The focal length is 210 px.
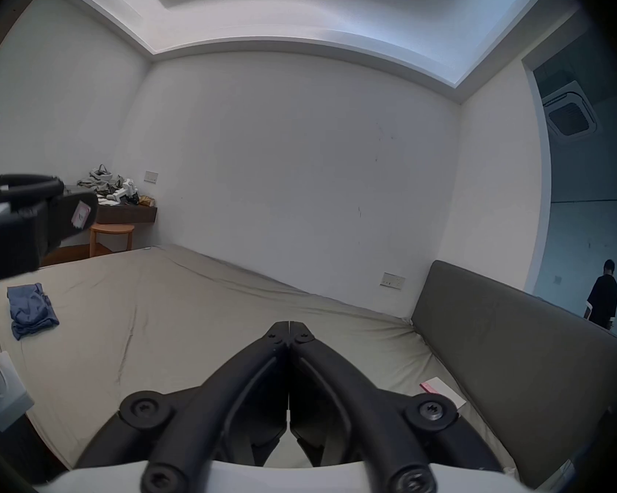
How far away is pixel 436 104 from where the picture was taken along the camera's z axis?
123.5 cm

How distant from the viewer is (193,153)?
4.644ft

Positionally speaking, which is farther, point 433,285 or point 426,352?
point 433,285

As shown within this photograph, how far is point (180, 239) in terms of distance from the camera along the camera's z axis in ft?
4.933

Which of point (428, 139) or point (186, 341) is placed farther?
point (428, 139)

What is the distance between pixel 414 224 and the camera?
1.377 m

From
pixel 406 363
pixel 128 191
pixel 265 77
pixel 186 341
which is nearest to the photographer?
pixel 186 341

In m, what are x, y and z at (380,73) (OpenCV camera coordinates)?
(0.623, -1.381, 1.243)

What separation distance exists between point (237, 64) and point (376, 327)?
2355 mm

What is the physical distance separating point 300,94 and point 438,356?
1991mm

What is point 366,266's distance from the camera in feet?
4.703

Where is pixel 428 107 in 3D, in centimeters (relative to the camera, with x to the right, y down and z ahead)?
(99.4, -109.0, 124.6)

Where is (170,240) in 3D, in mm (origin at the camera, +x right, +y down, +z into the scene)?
(-1170, -36, 1513)

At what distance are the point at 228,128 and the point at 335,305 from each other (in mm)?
1547

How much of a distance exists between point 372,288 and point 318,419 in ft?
4.840

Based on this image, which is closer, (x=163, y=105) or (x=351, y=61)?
(x=351, y=61)

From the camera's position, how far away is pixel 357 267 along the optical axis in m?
1.439

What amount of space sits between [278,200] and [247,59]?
1.378 metres

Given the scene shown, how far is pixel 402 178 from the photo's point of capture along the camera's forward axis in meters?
1.345

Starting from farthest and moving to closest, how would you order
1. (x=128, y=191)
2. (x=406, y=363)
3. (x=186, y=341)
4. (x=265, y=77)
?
(x=265, y=77) → (x=128, y=191) → (x=406, y=363) → (x=186, y=341)

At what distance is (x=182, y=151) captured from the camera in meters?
1.419

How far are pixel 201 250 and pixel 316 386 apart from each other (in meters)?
1.661

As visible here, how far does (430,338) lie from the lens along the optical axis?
3.534 feet
